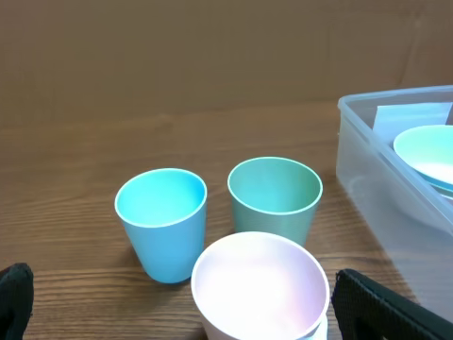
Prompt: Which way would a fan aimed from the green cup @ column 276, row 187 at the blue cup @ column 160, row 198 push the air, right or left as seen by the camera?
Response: left

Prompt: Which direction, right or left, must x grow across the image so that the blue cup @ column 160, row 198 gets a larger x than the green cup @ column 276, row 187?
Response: left

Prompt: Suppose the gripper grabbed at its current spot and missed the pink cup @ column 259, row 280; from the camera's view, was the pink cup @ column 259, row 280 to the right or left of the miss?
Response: right

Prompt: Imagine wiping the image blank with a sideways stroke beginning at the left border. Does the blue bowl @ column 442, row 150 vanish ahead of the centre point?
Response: no

